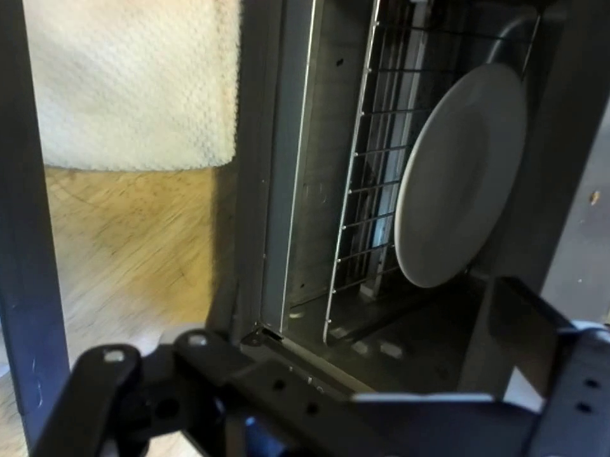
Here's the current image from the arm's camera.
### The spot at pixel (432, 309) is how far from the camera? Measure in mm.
415 mm

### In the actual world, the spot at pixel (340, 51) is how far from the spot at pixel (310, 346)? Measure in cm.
21.4 cm

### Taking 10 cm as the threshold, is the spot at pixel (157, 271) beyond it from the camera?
yes

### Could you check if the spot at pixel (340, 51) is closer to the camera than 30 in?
yes

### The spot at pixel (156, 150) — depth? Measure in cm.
26.5 cm

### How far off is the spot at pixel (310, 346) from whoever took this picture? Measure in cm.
35.1 cm

